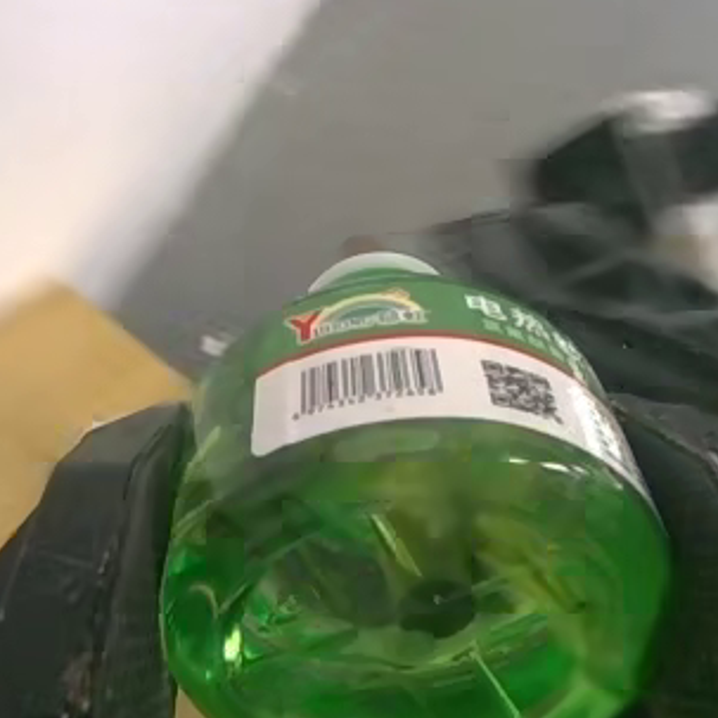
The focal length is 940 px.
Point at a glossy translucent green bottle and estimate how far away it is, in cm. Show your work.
Location: (415, 548)
Opposite edges: (178, 484), (669, 566)
Apparent span = sqrt((669 - 178)^2 + (566 - 484)^2) = 498 px
Real span: about 4.2 cm
Distance from the camera = focal length * real span / apparent span = 940 * 4.2 / 498 = 7.9 cm
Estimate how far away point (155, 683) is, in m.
0.078
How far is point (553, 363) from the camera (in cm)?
8.4
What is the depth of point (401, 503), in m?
0.075
